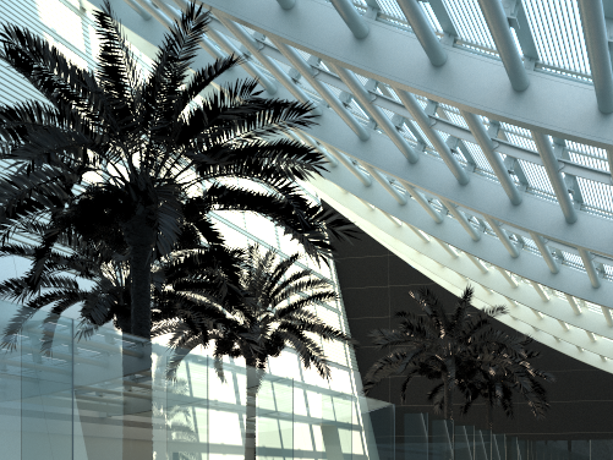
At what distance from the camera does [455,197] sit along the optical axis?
18.0m

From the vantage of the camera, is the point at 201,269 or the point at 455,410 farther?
the point at 455,410

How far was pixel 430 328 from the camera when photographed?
30.8 m

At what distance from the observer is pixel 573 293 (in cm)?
2298

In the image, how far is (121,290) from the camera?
18.5 meters

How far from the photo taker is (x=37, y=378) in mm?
8965

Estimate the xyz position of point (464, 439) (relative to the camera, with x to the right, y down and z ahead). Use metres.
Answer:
(4.00, 5.26, 26.52)

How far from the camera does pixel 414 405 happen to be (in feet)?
140

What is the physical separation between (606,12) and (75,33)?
19848mm

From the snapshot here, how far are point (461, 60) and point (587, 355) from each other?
3042cm

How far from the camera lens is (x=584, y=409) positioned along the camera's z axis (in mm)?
40316

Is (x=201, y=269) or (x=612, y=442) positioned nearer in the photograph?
(x=201, y=269)

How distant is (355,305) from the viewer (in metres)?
44.3

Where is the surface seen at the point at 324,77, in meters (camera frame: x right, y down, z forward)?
(0.28, -2.12, 15.97)

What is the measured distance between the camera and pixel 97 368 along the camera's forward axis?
9.88 meters

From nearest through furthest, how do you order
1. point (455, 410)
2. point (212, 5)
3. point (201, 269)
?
point (212, 5) → point (201, 269) → point (455, 410)

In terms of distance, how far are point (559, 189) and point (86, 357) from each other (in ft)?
26.5

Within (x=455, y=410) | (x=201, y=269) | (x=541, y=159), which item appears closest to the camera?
(x=541, y=159)

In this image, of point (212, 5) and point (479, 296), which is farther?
point (479, 296)

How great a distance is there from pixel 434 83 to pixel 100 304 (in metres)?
9.32

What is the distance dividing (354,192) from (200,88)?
11.3 m

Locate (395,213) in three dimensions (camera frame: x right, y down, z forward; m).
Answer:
(2.04, -0.35, 24.73)

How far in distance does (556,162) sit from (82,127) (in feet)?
19.6
